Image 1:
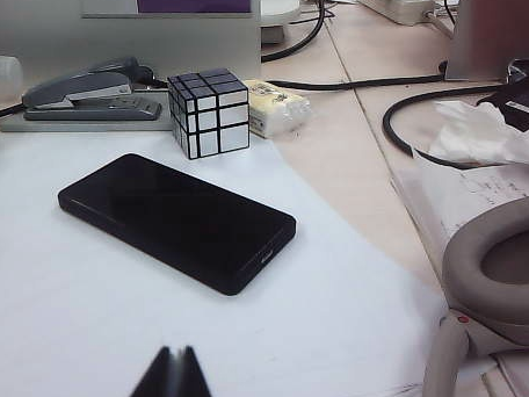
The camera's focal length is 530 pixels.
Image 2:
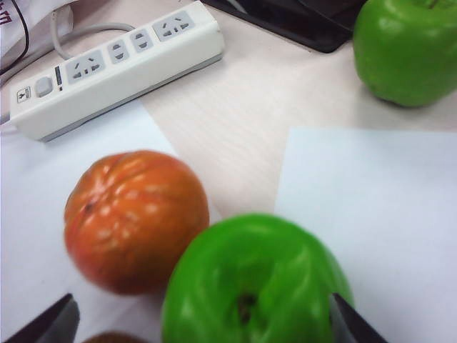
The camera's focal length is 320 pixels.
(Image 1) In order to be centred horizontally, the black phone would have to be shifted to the right.
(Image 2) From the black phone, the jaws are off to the left as seen in the photo.
